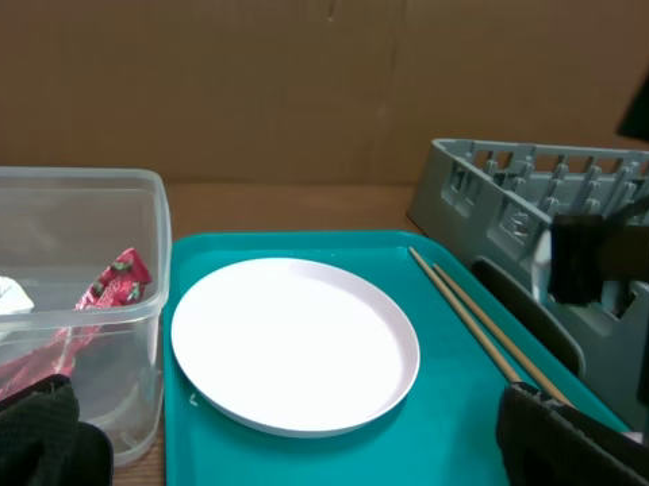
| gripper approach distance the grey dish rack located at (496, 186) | 34.9cm |
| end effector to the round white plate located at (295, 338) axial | 20.8cm |
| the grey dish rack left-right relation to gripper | Right |
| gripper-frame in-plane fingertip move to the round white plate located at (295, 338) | 0.5cm to the right, 14.7cm down |
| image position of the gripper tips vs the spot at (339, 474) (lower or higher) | Higher |
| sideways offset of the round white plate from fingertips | 0.5cm to the right |
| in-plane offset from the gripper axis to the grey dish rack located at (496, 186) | 20.8cm to the right, 6.9cm down |
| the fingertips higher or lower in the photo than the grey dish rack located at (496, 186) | Lower |
